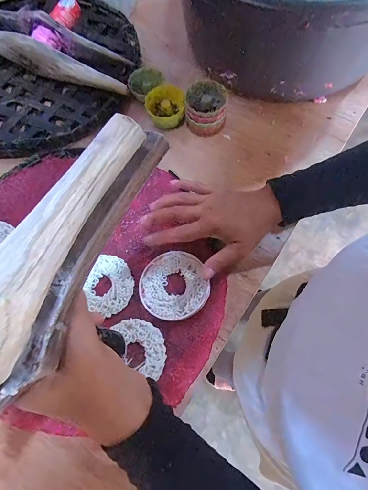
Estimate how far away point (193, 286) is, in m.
0.36
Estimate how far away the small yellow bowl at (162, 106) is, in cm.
44.6
